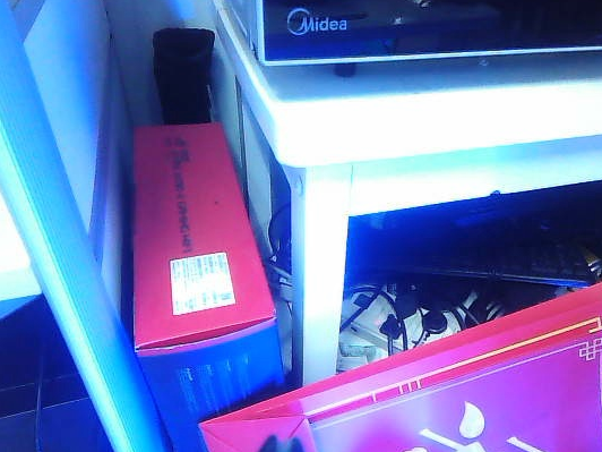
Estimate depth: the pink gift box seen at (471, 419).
about 46.5 cm
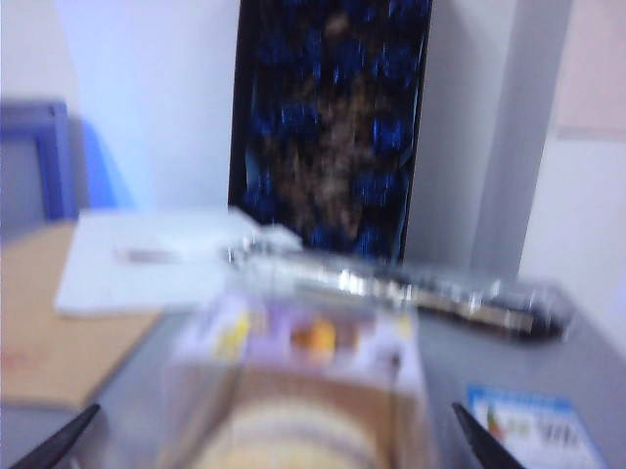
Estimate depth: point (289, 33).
about 52.8 cm
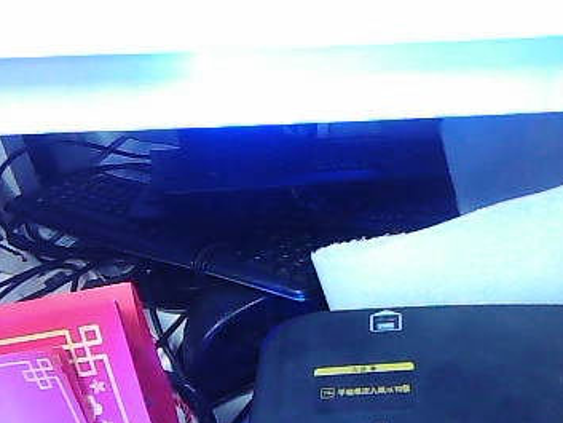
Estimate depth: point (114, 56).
about 44.3 cm
